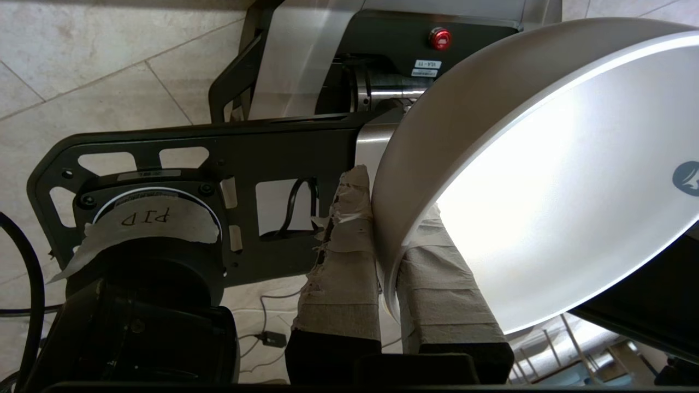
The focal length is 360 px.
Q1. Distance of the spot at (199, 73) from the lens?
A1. 0.63 m

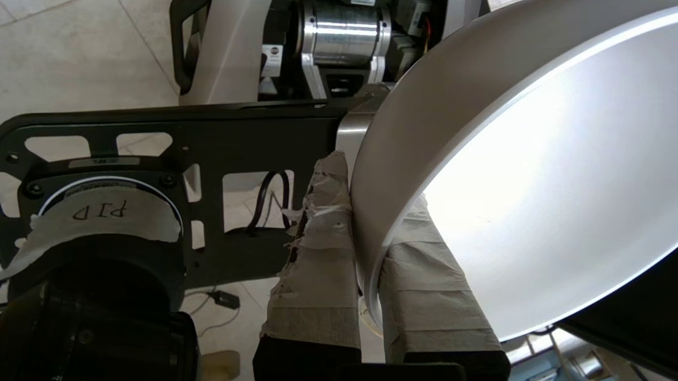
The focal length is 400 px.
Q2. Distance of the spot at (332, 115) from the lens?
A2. 0.30 m

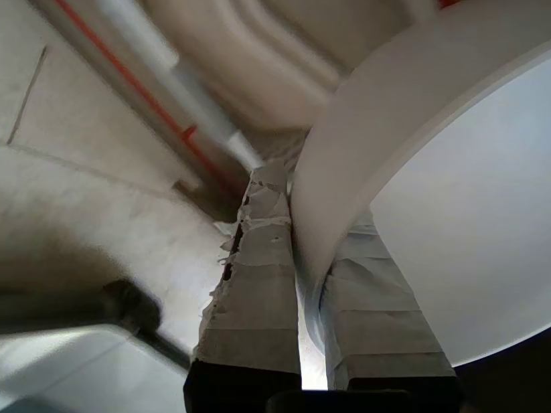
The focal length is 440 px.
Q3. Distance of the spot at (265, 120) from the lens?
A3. 0.42 m

